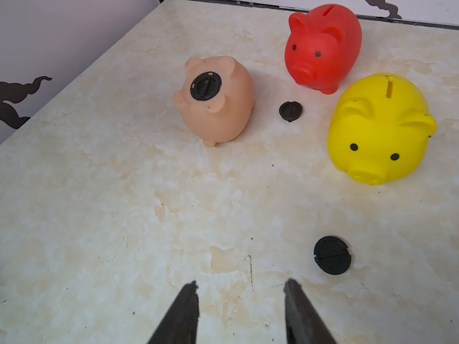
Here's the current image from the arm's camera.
Prompt: Sideways bump of the yellow pig @ (384,125) with the gripper: trailing edge is right or left, camera view?
a) left
b) right
Response: a

Prompt: Splitting the photo down the middle, which half would be safe to throw away if the red piggy bank @ (323,47) is needed, right or left?
a) left
b) right
Response: a

Prompt: To hold on to the red piggy bank @ (323,47) with a single half-width crop, which side should I cut away, left or right?
a) left
b) right
Response: a

